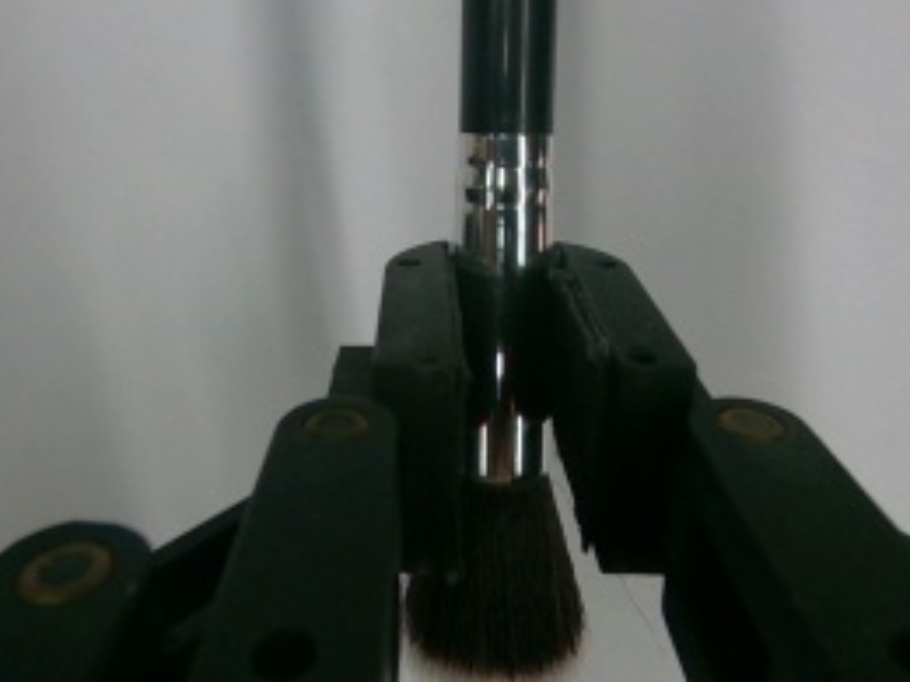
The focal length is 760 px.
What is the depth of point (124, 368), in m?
0.158
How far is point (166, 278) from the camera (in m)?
0.156
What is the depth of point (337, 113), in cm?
15.5
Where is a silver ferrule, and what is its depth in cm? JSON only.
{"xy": [505, 162], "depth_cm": 8.8}
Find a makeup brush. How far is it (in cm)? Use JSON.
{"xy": [491, 617], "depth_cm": 8.4}
